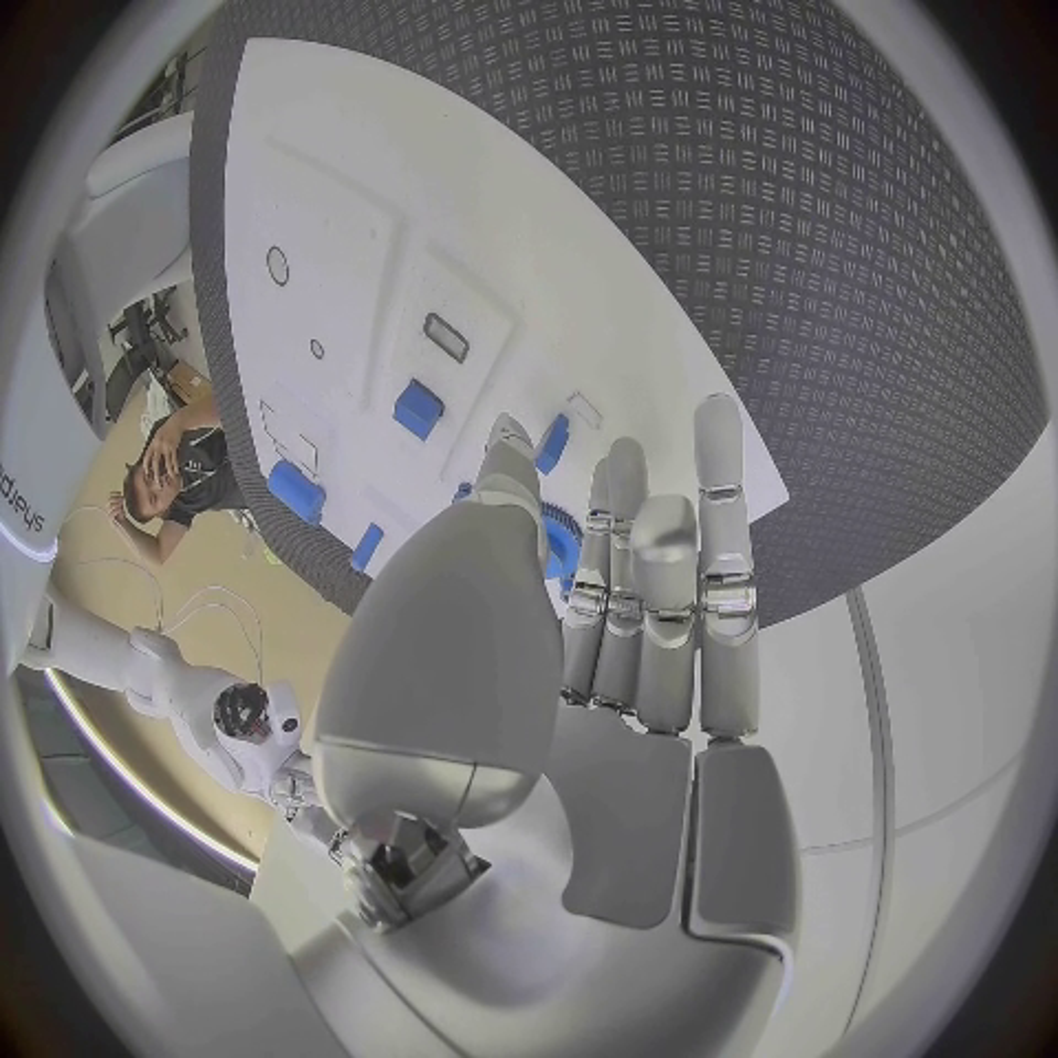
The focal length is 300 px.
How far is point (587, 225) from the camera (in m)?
0.094
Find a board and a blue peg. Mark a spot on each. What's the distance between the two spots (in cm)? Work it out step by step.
Board: at (353, 245), depth ≈ 10.5 cm
Blue peg: at (422, 406), depth ≈ 14.7 cm
Gap in the image plane ≈ 6.5 cm
Depth gap = 14.7 - 10.5 = 4.2 cm
Straight-line distance = √(gap in the image plane² + depth gap²) = √(6.5² + 4.2²) = 7.7 cm
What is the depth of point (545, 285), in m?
0.113
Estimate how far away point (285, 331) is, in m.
0.145
